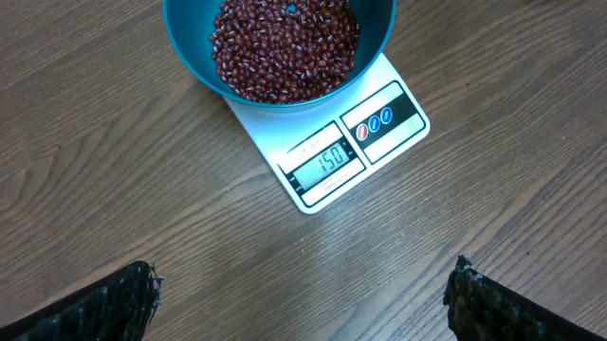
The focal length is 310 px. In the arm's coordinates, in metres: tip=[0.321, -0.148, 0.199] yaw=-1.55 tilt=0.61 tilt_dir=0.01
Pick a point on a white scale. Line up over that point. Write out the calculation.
White scale: pixel (327, 143)
Going straight down, the gripper lands at: (301, 238)
Offset right in the image ≈ 0.024 m
Offset up in the image ≈ 0.090 m
Image right, in the arm's axes = (cos(yaw), sin(yaw)) = (cos(-1.55), sin(-1.55)) = (0.021, -1.000)
Image up, in the arm's axes = (-sin(yaw), cos(yaw)) = (1.000, 0.021)
Move = offset right × image right + offset up × image up = 0.024 × (0.021, -1.000) + 0.090 × (1.000, 0.021) = (0.091, -0.022) m
Goal = tip + move = (0.321, -0.148) + (0.091, -0.022) = (0.412, -0.170) m
Distance to move = √(0.091² + (-0.022)²) = 0.094 m
Already lined up (within 0.02 m)? 0.094 ≥ 0.02, so no
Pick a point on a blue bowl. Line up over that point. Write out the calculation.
Blue bowl: pixel (191, 14)
Going straight down, the gripper lands at: (301, 238)
Offset right in the image ≈ -0.091 m
Offset up in the image ≈ 0.181 m
Image right, in the arm's axes = (cos(yaw), sin(yaw)) = (cos(-1.55), sin(-1.55)) = (0.021, -1.000)
Image up, in the arm's axes = (-sin(yaw), cos(yaw)) = (1.000, 0.021)
Move = offset right × image right + offset up × image up = -0.091 × (0.021, -1.000) + 0.181 × (1.000, 0.021) = (0.179, 0.095) m
Goal = tip + move = (0.321, -0.148) + (0.179, 0.095) = (0.500, -0.053) m
Distance to move = √(0.179² + 0.095²) = 0.203 m
Already lined up (within 0.02 m)? 0.203 ≥ 0.02, so no
